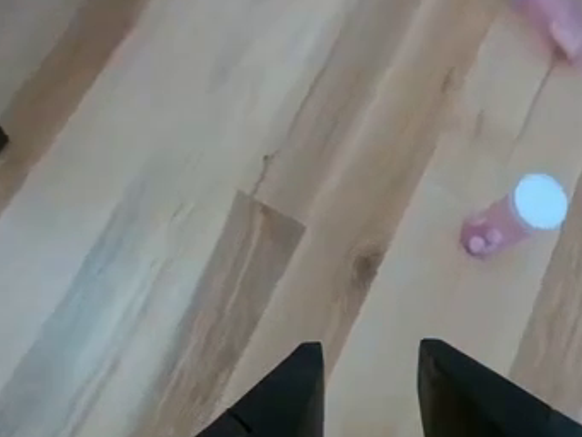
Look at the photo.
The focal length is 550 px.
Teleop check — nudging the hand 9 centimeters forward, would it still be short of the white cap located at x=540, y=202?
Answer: Yes
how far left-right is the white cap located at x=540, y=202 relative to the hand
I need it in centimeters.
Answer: 8.8 to the right
